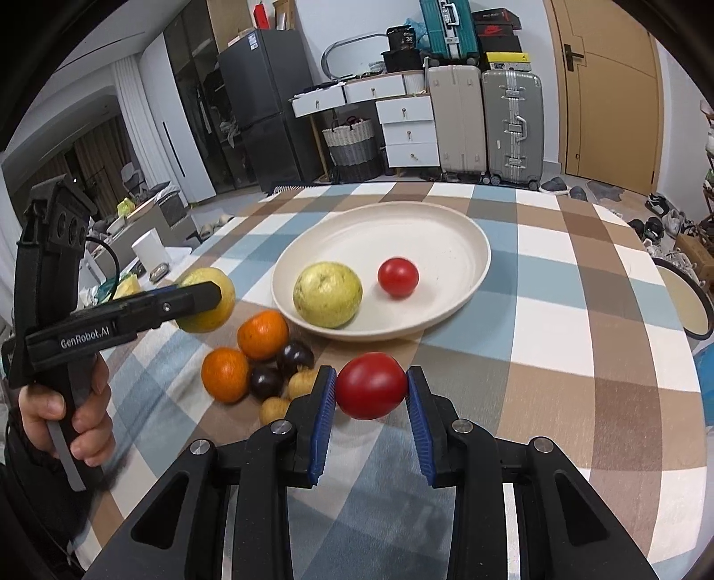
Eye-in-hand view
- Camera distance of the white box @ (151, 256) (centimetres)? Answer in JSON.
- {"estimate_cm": 58.8}
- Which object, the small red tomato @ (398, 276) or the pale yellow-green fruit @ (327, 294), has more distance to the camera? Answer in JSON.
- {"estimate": "small red tomato"}
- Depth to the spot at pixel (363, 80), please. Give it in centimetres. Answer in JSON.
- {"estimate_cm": 124.5}
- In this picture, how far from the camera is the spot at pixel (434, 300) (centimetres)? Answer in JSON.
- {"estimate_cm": 21.2}
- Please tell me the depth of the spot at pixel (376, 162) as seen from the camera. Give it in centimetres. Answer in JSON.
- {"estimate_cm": 174.1}
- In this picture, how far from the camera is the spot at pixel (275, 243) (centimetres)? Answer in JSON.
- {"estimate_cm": 35.2}
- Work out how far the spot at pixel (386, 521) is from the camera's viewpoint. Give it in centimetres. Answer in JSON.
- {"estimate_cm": 11.0}
